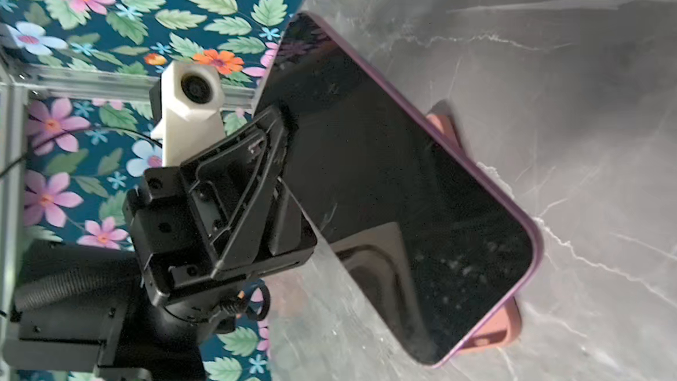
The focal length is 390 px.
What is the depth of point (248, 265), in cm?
20.8
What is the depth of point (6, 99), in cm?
63.5
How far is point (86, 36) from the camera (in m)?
0.601
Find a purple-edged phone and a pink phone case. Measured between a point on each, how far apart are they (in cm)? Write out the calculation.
Purple-edged phone: pixel (433, 240), depth ≈ 14.0 cm
Pink phone case: pixel (487, 182), depth ≈ 13.0 cm
Gap in the image plane ≈ 2.5 cm
Depth gap = 14.0 − 13.0 = 1.0 cm
Total distance = √(gap in the image plane² + depth gap²) = √(2.5² + 1.0²) = 2.7 cm
